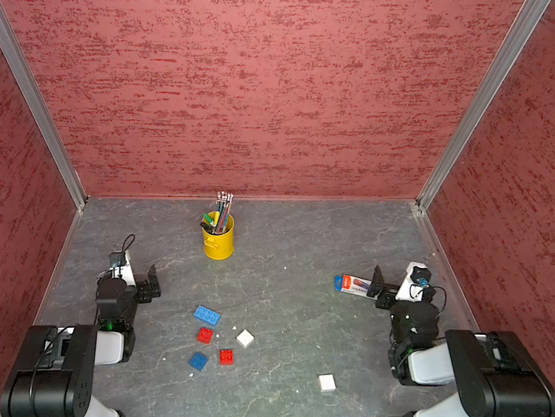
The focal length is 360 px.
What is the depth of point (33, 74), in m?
0.928
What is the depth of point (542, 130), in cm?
79.2
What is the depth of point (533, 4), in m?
0.786
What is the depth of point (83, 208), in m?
1.255
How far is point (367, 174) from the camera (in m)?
1.188
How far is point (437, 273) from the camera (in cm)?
106.0
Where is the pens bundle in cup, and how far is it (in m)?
(215, 223), 1.018 m
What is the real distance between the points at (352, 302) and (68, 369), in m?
0.755
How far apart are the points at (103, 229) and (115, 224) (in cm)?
4.1
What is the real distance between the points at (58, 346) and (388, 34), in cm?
94.2
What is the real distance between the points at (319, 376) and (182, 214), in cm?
65.2
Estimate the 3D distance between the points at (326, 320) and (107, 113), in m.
0.835
